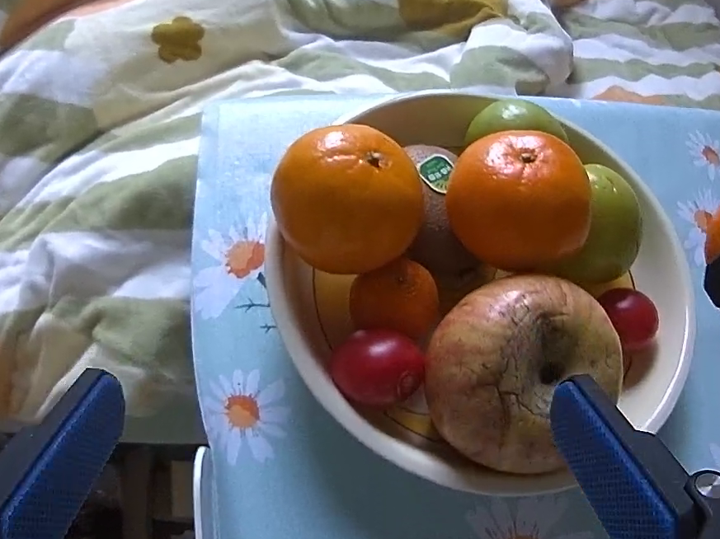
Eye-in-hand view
**With respect to the orange at [345, 188], is the green apple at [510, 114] on the right or the left as seen in the photo?**
right

**For a robot that picked up the small red tomato at [377, 367], which way would it carry it to reach the green apple, left or right in the frame?**
right

**For moving the green apple to the small red tomato at [377, 367], state the direction in the image: up or down.**
down

**Robot gripper fingers open to 33 mm: is the orange at [345, 188] narrow enough to fit between them? True or false?**
false

